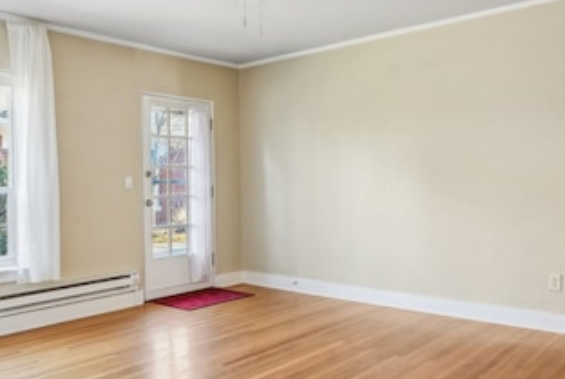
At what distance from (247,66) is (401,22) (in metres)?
2.18

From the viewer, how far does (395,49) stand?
5.28 m

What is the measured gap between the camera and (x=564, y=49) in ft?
14.2

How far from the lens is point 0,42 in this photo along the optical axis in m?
4.46

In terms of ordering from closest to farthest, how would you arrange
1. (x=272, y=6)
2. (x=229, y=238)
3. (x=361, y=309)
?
(x=272, y=6) < (x=361, y=309) < (x=229, y=238)

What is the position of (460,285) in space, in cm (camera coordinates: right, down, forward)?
(159, 86, 488)

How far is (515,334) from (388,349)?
3.70ft

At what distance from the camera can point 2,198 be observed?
15.0 ft

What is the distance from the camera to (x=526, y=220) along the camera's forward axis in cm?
453

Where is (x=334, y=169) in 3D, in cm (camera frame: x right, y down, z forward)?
(54, -21, 576)

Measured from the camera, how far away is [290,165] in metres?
6.15

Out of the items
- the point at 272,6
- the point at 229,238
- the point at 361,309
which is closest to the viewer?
the point at 272,6

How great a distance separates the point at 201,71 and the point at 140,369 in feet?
12.1

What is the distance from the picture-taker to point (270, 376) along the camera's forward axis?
3.42 metres

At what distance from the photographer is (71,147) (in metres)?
4.95

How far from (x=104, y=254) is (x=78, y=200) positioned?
601 millimetres

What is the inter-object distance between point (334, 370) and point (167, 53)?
3.87 meters

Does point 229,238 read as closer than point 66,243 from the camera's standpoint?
No

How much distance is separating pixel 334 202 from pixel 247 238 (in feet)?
4.59

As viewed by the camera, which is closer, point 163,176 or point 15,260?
point 15,260

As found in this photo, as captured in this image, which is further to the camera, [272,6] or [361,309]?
[361,309]

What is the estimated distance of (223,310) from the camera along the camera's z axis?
518 centimetres

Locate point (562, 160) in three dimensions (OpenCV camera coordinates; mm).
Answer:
(2203, -227, 4347)
